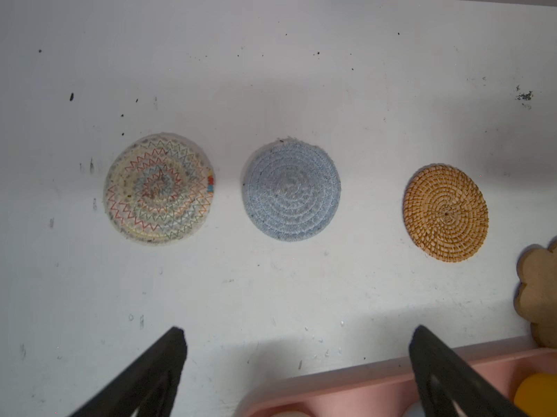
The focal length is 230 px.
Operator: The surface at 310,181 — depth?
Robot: 25.7 cm
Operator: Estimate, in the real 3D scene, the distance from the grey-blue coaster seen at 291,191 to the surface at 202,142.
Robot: 11.0 cm
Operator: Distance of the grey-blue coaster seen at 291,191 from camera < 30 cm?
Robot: yes
